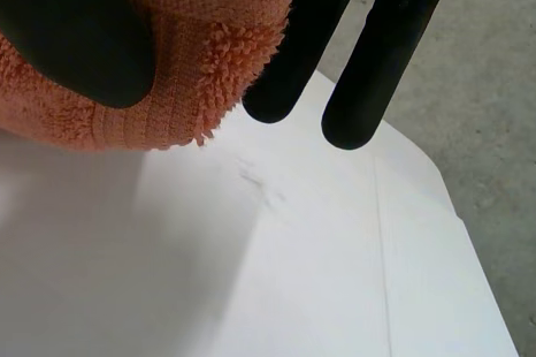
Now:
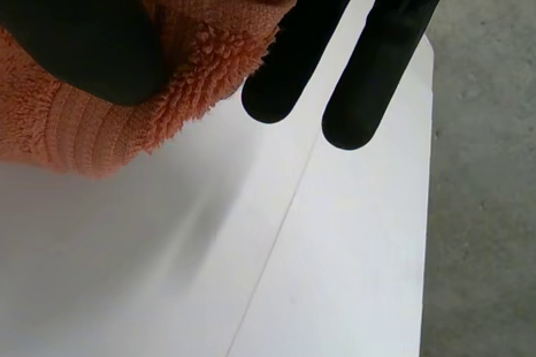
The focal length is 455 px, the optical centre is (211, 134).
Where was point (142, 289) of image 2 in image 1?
out of view
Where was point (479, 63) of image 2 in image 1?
[485, 171]
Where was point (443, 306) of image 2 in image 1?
out of view
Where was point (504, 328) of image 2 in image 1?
out of view
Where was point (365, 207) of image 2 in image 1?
out of view
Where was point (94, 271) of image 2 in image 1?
out of view
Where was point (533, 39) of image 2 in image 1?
[533, 140]
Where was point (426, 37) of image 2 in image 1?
[425, 154]
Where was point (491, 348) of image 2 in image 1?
out of view
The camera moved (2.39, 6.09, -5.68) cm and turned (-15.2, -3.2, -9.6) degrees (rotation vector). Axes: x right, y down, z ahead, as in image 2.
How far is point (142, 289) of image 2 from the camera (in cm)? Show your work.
In image 1: out of view, so can't triangulate
Estimated depth ≈ 18.7 cm
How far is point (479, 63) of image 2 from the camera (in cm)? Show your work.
In image 1: (485, 171)
Lens distortion: small
Corrected for the turn = (485, 171) rotated by (15.2, 3.2, 9.6) degrees = (521, 99)
Disparity in x = 521 - 479 = 42 px
Pixels from centre = 521 - 211 = 310 px
Depth = (focal length · move right - pixels from centre · move ahead) / disparity = (455 · 2.39 - 310 · (-5.68)) / 42 = (1087.45 - (-1760.8)) / 42 = 2848.25 / 42 = 67.8 cm
